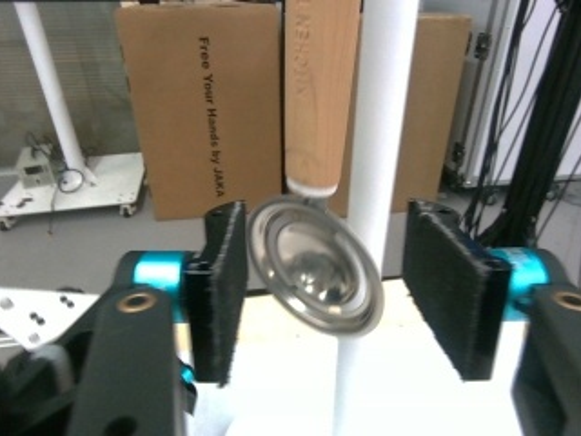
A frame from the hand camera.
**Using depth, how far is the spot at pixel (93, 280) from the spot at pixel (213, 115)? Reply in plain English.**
Best guess: 0.84 m.

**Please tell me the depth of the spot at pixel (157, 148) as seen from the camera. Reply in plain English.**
I'd say 1.75 m.

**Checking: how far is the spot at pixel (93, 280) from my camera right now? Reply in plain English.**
It's 1.54 m away.

